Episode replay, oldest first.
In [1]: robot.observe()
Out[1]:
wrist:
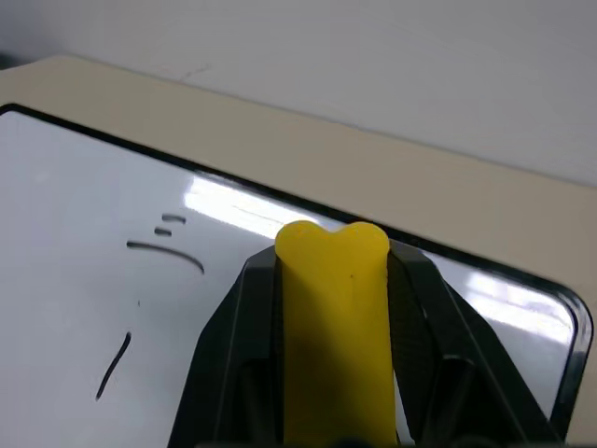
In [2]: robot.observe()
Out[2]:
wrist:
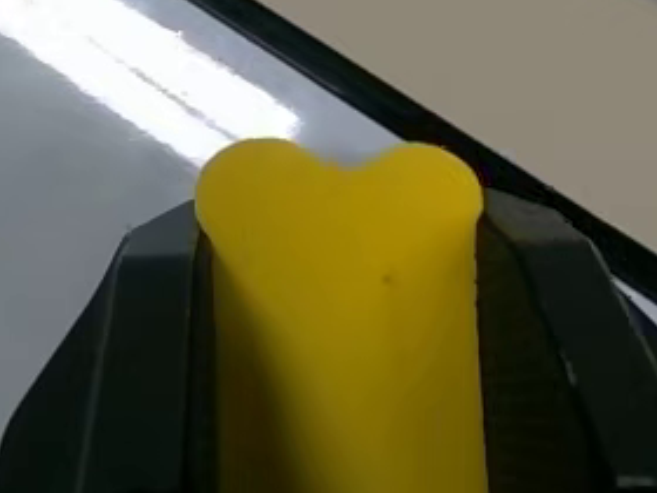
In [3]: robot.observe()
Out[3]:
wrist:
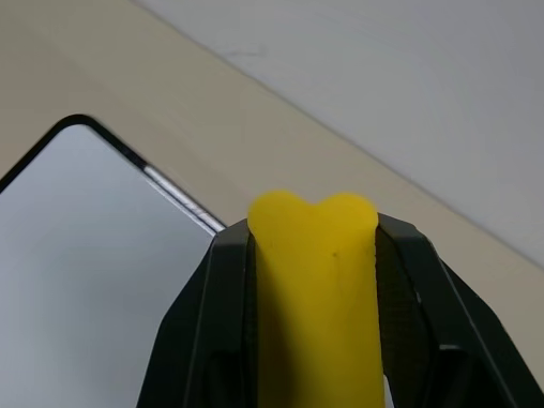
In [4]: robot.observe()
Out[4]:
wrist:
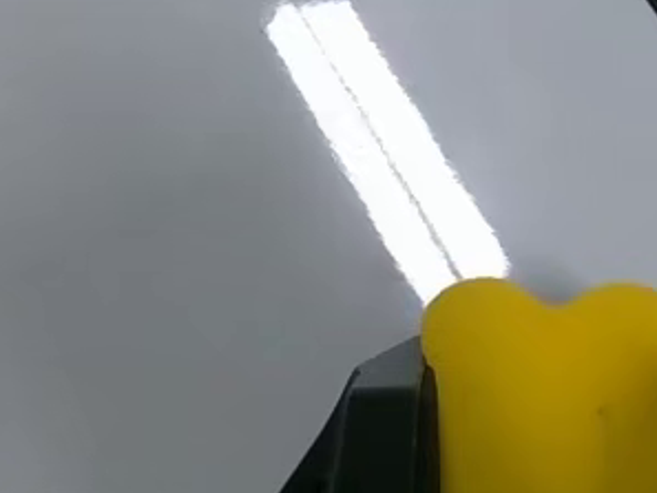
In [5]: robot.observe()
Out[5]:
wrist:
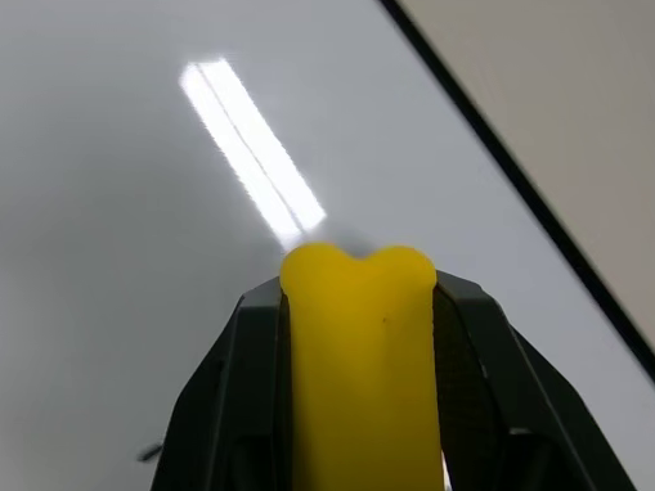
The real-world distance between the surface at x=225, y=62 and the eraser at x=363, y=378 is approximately 85 mm.
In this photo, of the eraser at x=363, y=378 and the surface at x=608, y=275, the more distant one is the surface at x=608, y=275.
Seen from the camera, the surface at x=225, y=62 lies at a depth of 124 mm.
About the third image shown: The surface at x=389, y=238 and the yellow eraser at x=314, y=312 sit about 20 mm from each other.
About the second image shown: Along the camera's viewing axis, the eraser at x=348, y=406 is 86 mm out.
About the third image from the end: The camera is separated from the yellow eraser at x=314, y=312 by 83 mm.
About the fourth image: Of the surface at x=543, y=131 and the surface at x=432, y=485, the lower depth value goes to the surface at x=432, y=485.
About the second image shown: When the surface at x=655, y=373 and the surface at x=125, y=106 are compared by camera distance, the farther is the surface at x=125, y=106.
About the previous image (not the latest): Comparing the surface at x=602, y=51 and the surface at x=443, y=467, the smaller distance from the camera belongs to the surface at x=443, y=467.
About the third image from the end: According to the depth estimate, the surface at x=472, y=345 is 62 mm from the camera.
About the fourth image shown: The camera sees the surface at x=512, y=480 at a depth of 79 mm.
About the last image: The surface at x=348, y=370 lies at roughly 81 mm from the camera.
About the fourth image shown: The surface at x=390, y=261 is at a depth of 117 mm.
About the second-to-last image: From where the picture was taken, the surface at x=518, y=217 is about 115 mm away.
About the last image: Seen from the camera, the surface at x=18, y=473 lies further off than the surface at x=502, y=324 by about 28 mm.
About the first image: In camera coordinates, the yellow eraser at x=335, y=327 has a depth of 85 mm.
